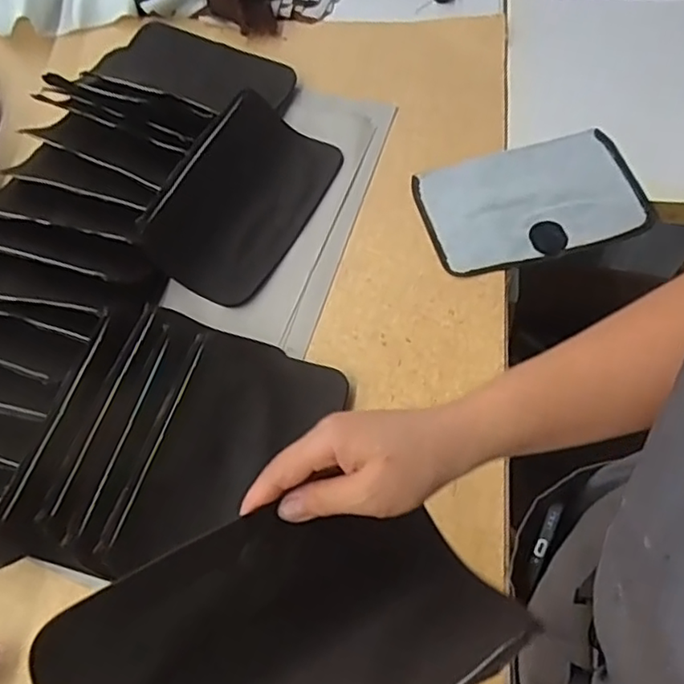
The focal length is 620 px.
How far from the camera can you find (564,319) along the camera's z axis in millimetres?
1135

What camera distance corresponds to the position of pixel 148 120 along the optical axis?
0.660 meters

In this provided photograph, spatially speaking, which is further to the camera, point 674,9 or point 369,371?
point 674,9

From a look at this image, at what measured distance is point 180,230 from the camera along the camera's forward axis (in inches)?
23.79

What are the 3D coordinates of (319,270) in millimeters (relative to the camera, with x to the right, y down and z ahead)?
(-23, -72, 633)

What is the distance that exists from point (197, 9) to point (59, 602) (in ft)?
2.268

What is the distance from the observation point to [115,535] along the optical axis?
48.3 cm

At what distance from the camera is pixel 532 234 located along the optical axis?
627 millimetres

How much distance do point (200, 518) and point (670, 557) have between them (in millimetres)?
365

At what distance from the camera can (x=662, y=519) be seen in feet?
0.797

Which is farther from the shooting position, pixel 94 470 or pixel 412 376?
pixel 412 376

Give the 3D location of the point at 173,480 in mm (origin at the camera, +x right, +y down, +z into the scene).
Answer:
(-138, 113, 510)

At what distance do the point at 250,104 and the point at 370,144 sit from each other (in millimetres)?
137

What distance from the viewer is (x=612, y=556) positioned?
0.934 feet

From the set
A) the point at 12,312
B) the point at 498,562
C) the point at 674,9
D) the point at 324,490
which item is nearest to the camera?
the point at 324,490

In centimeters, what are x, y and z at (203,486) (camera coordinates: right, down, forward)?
(-11.4, 11.8, 51.1)

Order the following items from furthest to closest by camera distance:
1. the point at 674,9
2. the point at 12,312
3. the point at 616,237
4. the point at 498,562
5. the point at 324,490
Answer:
the point at 674,9
the point at 616,237
the point at 12,312
the point at 498,562
the point at 324,490

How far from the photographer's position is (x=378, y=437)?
0.328 metres

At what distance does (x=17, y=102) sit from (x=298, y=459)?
619 millimetres

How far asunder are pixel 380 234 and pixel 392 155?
0.357 feet

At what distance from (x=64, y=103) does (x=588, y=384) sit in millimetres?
620

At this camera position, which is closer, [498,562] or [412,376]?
[498,562]

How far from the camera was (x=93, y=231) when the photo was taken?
604 mm
